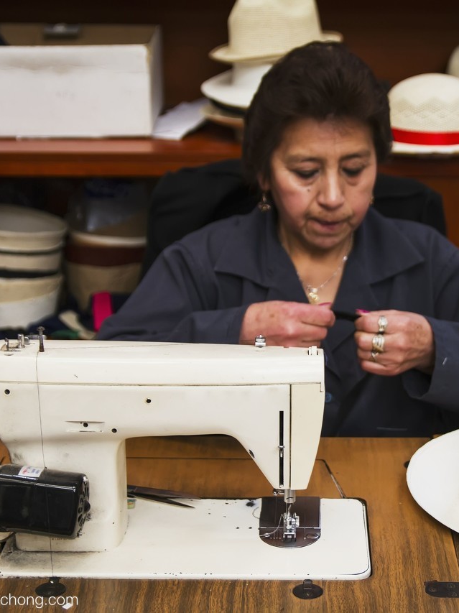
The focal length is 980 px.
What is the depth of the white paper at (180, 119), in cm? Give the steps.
Edge pixels: (154, 138), (209, 101)
True size ≈ 18.5 cm
Size in the image = √((209 - 154)² + (138 - 101)²) = 66 px
Depth = focal length × true size / size in the image = 980 × 18.5 / 66 = 274.7 cm
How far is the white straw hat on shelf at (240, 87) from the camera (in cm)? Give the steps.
Edge pixels: (201, 91), (272, 63)
True size ≈ 20.3 cm
Size in the image = √((272 - 201)² + (91 - 63)²) = 76 px
Depth = focal length × true size / size in the image = 980 × 20.3 / 76 = 261.8 cm
